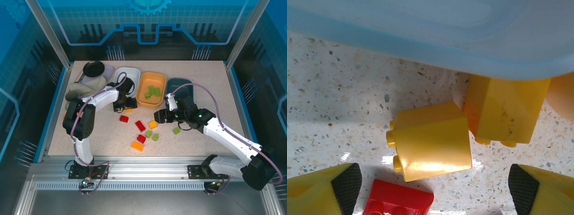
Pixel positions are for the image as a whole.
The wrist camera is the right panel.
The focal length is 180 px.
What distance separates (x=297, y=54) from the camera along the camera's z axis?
104 millimetres

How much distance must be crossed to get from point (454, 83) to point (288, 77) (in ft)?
0.329

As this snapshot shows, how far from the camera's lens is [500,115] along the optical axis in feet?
0.301

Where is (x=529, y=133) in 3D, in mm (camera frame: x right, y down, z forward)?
(53, 14, 96)

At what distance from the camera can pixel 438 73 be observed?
0.374ft

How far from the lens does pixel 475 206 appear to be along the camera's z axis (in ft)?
0.486

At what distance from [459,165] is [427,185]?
5.2 cm

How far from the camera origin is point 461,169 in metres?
0.099

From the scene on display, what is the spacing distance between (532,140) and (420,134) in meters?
0.094

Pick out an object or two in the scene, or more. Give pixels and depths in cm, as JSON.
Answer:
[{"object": "yellow brick", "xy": [430, 142], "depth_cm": 9.3}]

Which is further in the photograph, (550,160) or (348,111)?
(550,160)

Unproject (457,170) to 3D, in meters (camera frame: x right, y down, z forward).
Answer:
(0.015, 0.035, 0.099)

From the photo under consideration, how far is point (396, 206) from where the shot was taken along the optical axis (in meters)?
0.118

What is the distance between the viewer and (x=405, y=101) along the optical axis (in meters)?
0.117

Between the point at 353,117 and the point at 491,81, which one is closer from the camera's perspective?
the point at 491,81

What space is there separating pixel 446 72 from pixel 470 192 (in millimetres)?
97

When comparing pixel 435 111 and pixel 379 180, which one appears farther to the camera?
pixel 379 180

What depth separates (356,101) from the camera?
115 mm
